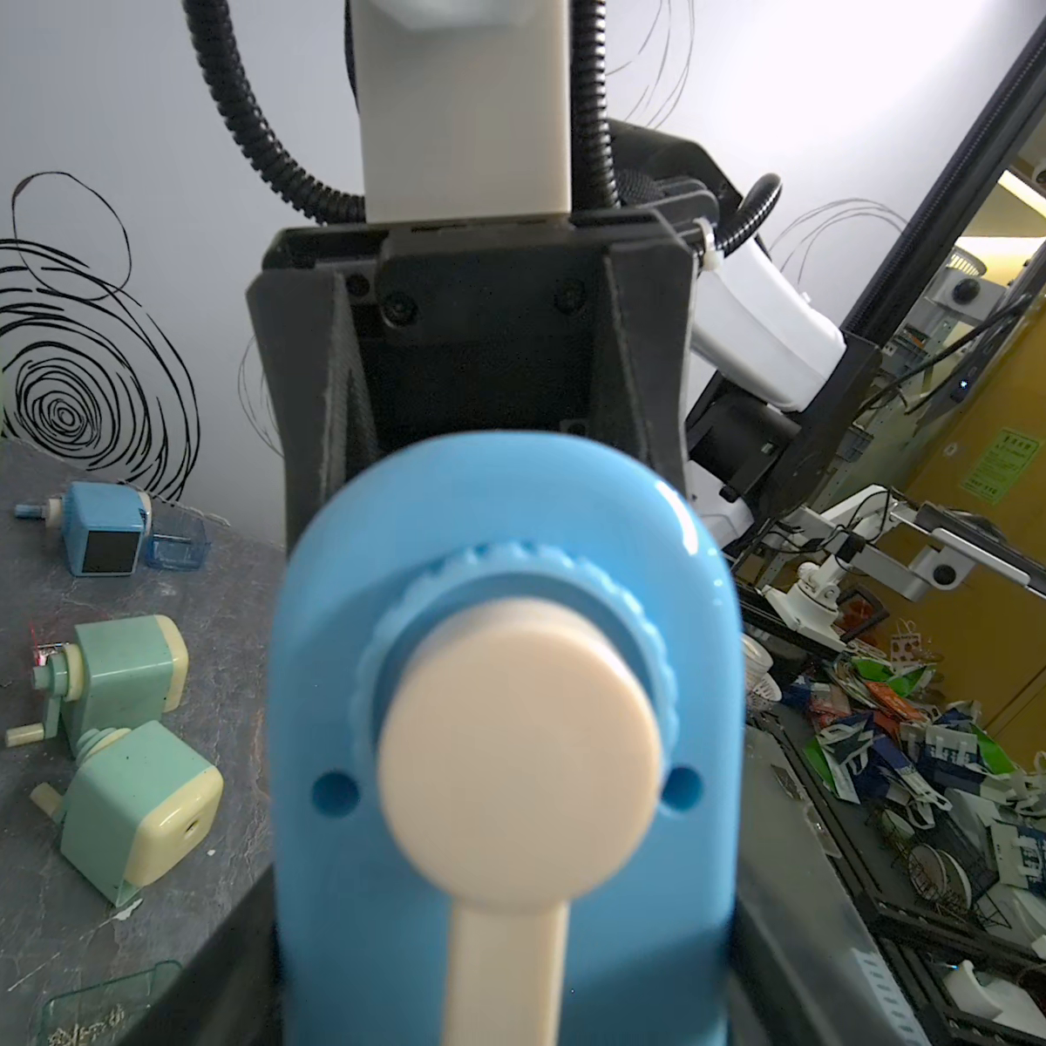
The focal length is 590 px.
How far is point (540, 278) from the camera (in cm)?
13.5
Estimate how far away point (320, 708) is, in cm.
6.6
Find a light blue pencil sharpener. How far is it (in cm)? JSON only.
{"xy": [510, 666], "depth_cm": 5.5}
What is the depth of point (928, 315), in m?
0.65
